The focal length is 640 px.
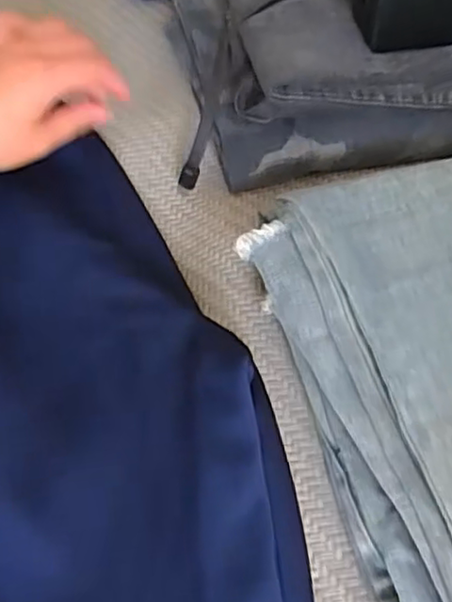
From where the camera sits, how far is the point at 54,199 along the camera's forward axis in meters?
0.400

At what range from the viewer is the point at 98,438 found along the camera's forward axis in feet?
1.077

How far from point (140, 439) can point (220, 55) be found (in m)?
0.285

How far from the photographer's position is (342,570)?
325 mm

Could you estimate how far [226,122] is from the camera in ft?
1.437

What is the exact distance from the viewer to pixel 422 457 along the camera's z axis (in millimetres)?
305

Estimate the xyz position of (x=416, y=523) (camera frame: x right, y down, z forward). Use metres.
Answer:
(0.087, 0.101, 0.297)

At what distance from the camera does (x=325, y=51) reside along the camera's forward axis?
424 mm

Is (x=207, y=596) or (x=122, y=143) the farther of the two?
(x=122, y=143)

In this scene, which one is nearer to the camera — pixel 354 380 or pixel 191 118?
pixel 354 380

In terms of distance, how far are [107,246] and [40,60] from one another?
0.116 m

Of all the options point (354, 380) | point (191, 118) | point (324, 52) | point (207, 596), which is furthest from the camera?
point (191, 118)

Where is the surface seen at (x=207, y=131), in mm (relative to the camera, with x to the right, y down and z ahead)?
(-13, -117, 431)

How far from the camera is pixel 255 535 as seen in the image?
0.299m

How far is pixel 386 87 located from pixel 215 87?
122mm

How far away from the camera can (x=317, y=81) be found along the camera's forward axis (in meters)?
0.415

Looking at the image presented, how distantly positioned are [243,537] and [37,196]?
23.9cm

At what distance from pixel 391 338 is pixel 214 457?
11.0 cm

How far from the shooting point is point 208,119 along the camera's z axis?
436mm

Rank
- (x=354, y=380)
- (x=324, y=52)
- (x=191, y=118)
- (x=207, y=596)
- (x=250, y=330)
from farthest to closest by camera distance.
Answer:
(x=191, y=118)
(x=324, y=52)
(x=250, y=330)
(x=354, y=380)
(x=207, y=596)

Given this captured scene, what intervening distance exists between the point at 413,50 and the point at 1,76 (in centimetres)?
27.5

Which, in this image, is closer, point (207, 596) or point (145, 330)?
point (207, 596)

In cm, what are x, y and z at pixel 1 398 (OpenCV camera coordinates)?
(-12.3, 5.3, 35.2)
